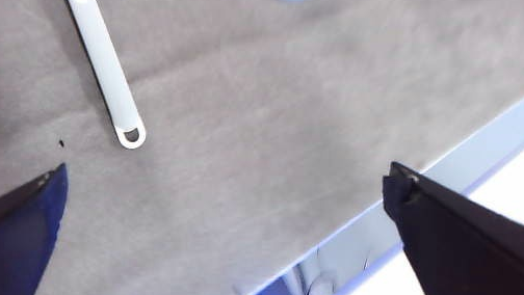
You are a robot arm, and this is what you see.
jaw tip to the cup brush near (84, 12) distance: 25.8 centimetres
